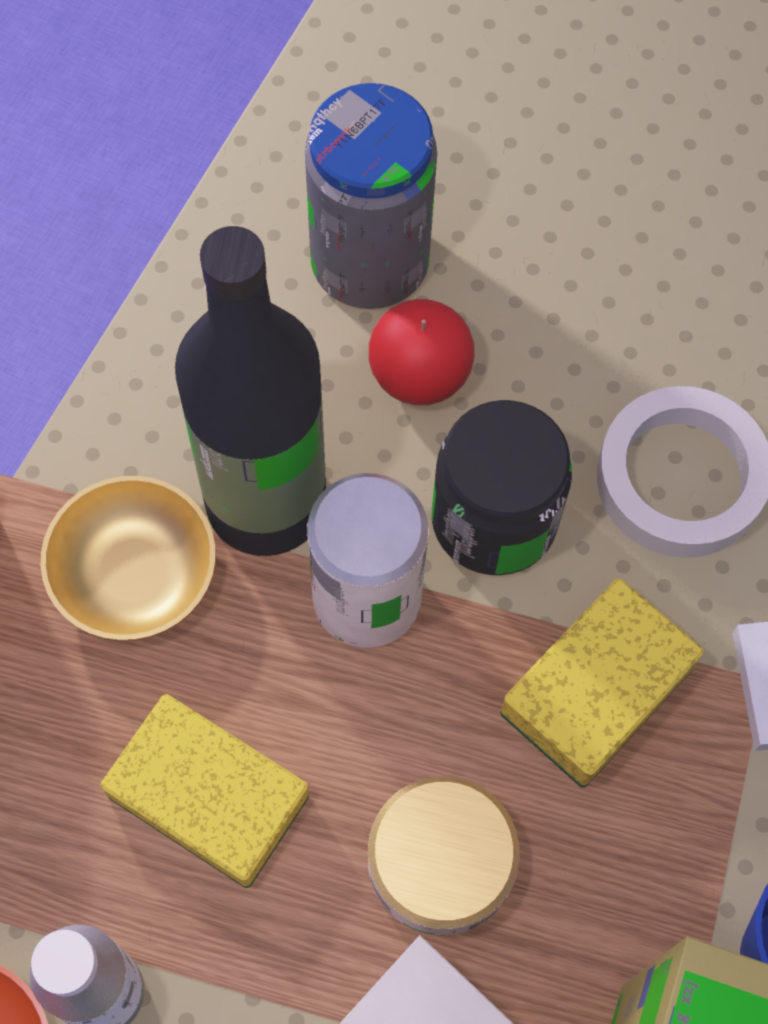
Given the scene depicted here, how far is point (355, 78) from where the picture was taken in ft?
3.882

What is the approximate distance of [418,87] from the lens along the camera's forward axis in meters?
1.181

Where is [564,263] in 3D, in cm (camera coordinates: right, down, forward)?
(11.9, -16.4, 113.2)

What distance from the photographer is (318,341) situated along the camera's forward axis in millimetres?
1108

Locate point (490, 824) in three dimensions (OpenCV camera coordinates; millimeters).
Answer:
(60, 175, 958)

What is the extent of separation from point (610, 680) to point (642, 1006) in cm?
20.7

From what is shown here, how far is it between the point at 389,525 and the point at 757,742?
262 millimetres

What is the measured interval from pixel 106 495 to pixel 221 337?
9.44 inches

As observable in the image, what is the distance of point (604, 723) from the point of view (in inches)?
38.55

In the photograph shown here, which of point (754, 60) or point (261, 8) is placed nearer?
point (754, 60)

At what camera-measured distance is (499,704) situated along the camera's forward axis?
1020mm

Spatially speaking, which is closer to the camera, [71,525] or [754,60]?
[71,525]

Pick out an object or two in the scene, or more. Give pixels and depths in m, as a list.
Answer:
- bottle [251,403]: 0.866 m
- sponge [206,790]: 0.969 m

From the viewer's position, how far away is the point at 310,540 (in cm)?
93.0

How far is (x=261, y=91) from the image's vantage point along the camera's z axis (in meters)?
1.178

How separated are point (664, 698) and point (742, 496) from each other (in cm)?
13.8

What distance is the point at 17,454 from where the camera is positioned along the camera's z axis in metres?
1.737

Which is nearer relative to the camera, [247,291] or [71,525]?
[247,291]
